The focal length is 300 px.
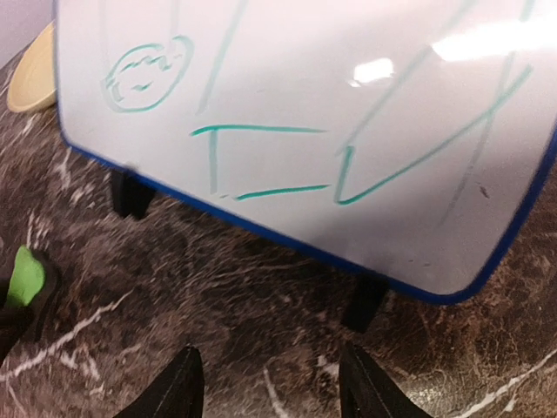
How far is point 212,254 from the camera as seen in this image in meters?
0.172

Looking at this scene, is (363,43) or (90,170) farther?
(90,170)

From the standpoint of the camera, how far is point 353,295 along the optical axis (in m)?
0.143

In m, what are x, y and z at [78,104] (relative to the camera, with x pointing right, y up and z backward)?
(-0.135, 0.074, -0.170)

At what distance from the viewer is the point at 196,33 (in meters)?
0.114

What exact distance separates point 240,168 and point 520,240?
17.1 centimetres

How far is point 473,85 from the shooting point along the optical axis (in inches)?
3.06

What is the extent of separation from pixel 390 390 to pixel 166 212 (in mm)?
164

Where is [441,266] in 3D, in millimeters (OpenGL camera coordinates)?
(71, -24, -109)

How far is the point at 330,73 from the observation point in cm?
9.9

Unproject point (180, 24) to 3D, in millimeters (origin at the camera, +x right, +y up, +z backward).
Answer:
(-41, 85, -115)

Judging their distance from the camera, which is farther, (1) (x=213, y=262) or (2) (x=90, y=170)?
(2) (x=90, y=170)

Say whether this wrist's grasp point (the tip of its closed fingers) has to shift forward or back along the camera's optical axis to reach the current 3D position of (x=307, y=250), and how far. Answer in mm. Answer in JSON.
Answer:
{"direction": "forward", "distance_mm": 43}

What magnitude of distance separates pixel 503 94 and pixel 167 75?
0.143 meters

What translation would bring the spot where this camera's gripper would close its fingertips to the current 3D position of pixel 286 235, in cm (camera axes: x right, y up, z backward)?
(0.7, 4.0, -4.5)

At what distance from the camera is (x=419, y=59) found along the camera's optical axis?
0.083 meters

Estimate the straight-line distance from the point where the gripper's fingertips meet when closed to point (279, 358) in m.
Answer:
0.061

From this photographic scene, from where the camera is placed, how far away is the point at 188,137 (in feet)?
0.458

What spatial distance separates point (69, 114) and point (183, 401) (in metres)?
0.209

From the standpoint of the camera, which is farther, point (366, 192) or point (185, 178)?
point (185, 178)

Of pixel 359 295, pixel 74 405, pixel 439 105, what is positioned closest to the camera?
pixel 439 105

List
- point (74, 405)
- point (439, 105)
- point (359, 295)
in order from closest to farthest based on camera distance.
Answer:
point (439, 105)
point (359, 295)
point (74, 405)

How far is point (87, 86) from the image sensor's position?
15.9 cm

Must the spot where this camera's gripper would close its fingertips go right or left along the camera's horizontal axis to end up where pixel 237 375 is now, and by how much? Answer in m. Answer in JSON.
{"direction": "left", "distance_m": 0.019}

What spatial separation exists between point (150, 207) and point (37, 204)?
138 mm

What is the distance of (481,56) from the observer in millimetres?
73

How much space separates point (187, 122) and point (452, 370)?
0.628 ft
